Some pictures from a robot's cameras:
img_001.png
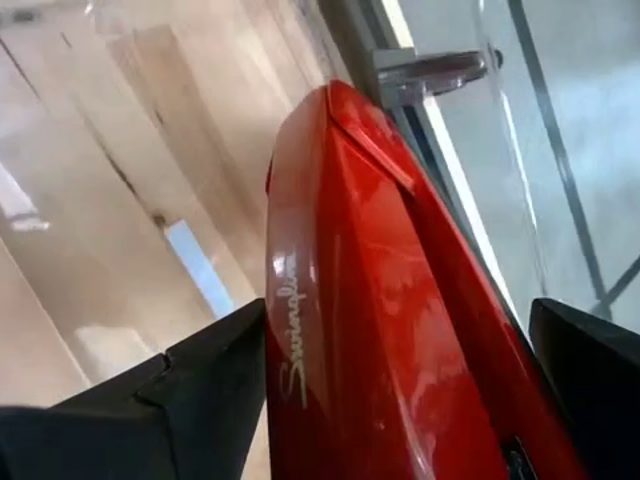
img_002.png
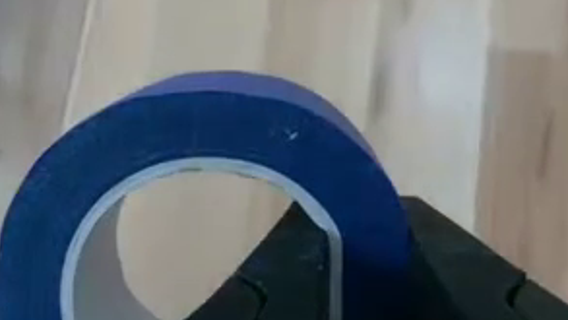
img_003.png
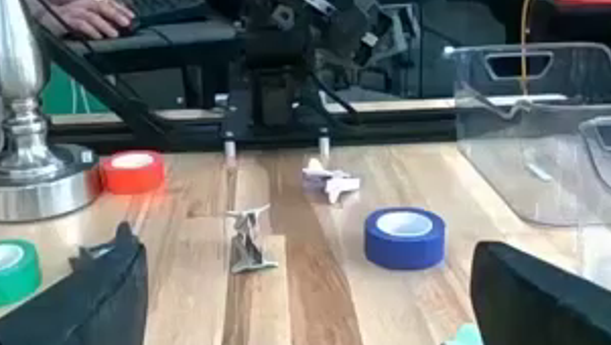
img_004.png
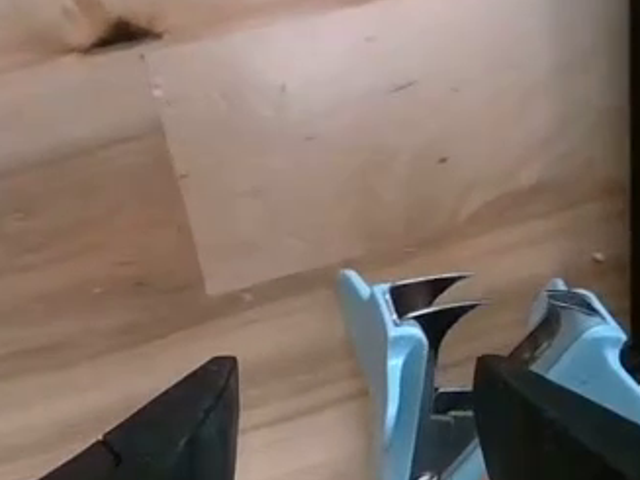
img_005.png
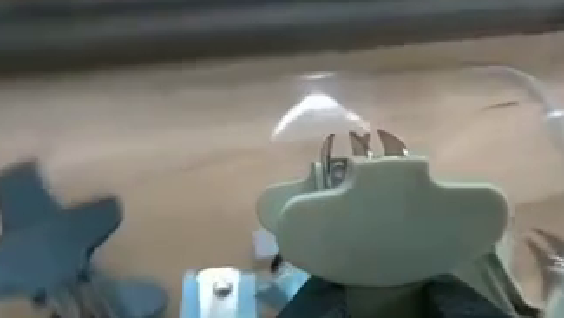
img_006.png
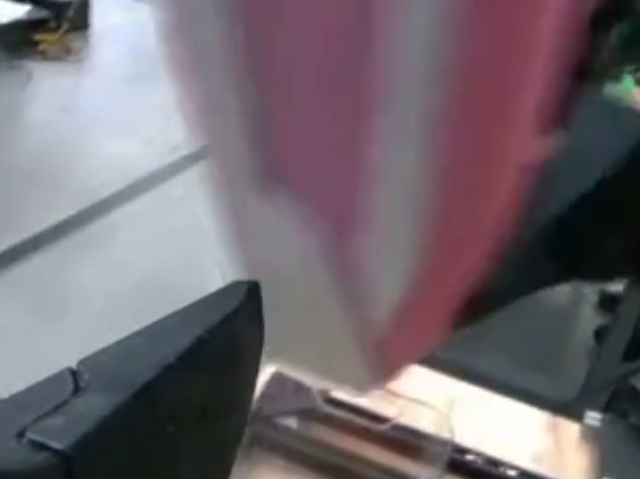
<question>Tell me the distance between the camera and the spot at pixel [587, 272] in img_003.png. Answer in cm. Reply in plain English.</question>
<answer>Seen from the camera, the spot at pixel [587, 272] in img_003.png lies at a depth of 49.9 cm.</answer>
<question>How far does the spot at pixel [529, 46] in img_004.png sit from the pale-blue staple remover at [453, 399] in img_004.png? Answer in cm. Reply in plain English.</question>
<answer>Going straight from the pale-blue staple remover at [453, 399] in img_004.png to the spot at pixel [529, 46] in img_004.png covers 7.4 cm.</answer>
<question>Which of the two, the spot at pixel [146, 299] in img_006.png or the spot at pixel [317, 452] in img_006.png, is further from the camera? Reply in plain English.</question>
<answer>Between the spot at pixel [146, 299] in img_006.png and the spot at pixel [317, 452] in img_006.png, the more distant from the lens is the spot at pixel [146, 299] in img_006.png.</answer>
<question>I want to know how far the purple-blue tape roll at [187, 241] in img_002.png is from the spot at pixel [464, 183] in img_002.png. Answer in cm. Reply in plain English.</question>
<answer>Between the purple-blue tape roll at [187, 241] in img_002.png and the spot at pixel [464, 183] in img_002.png, the distance is 10.7 cm.</answer>
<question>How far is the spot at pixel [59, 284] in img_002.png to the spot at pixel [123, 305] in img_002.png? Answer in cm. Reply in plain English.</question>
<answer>The real-world distance between the spot at pixel [59, 284] in img_002.png and the spot at pixel [123, 305] in img_002.png is approximately 2.2 cm.</answer>
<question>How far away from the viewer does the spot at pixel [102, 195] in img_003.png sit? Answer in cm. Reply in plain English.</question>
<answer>The spot at pixel [102, 195] in img_003.png lies at roughly 64.9 cm from the camera.</answer>
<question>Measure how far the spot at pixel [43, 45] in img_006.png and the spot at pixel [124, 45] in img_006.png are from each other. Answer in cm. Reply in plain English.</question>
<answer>Straight-line distance, the spot at pixel [43, 45] in img_006.png to the spot at pixel [124, 45] in img_006.png: 49.5 cm.</answer>
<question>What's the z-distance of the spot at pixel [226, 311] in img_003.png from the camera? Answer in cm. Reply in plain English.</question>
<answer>The z-distance from the camera to the spot at pixel [226, 311] in img_003.png is 45.4 cm.</answer>
